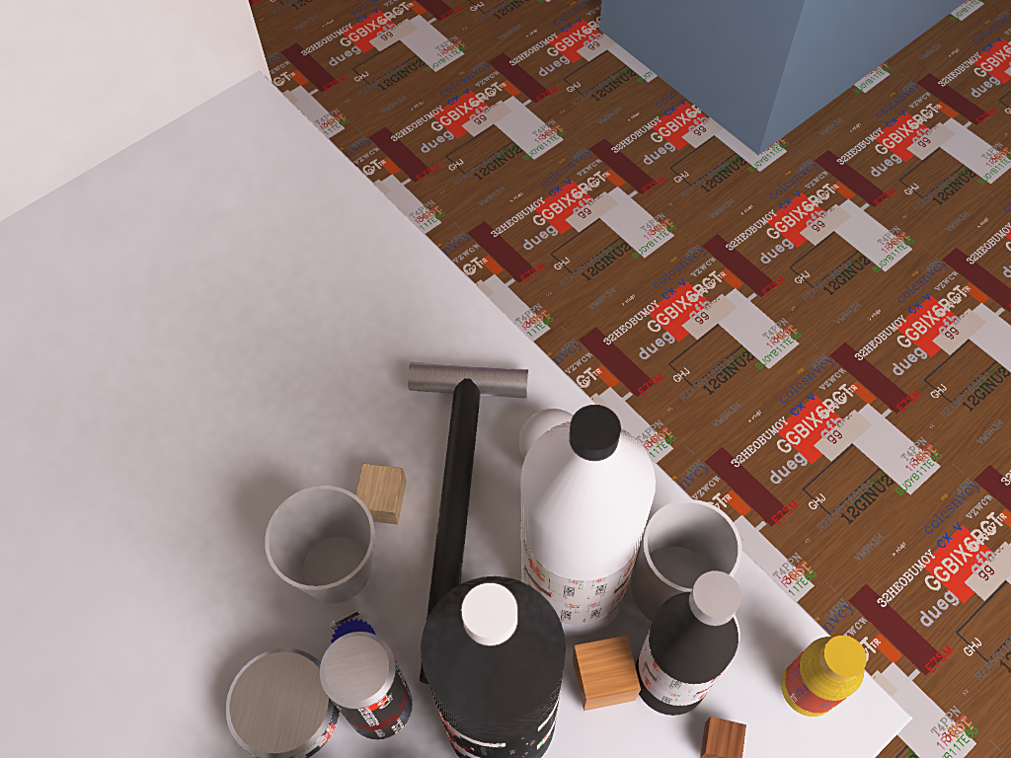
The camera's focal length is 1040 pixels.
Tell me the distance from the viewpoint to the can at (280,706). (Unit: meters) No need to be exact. Approximately 0.81 m
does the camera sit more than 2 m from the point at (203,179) No
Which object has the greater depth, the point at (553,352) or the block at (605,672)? The point at (553,352)
